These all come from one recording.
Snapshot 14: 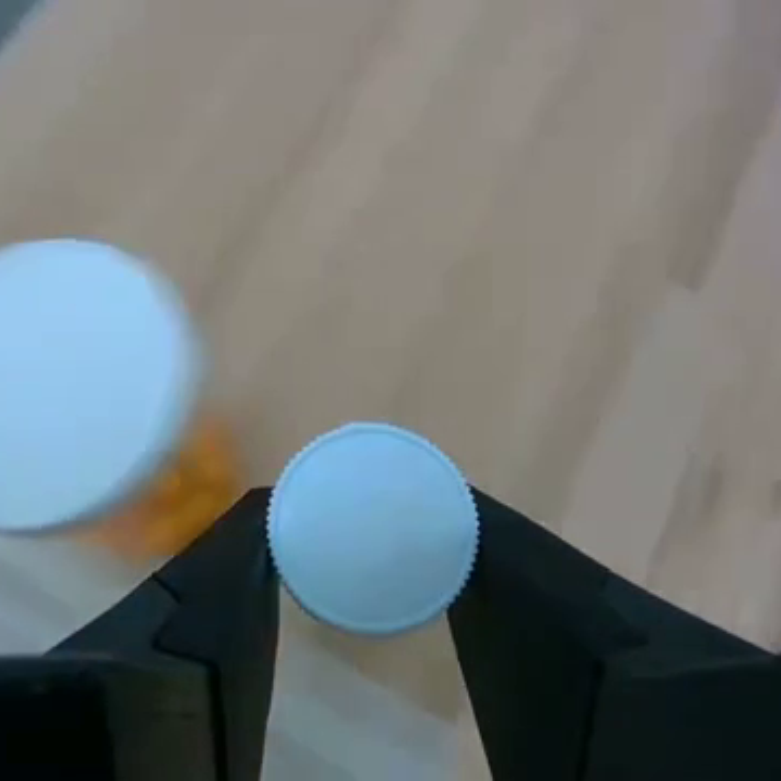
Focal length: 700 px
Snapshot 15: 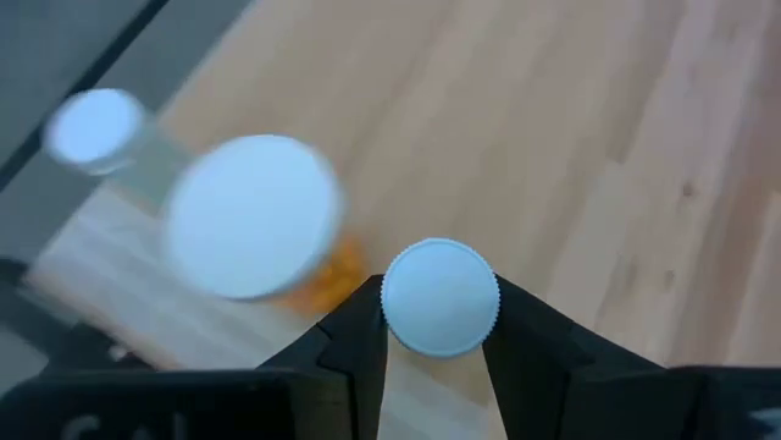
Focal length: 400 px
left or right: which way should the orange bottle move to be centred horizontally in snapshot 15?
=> right
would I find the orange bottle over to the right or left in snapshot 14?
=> left
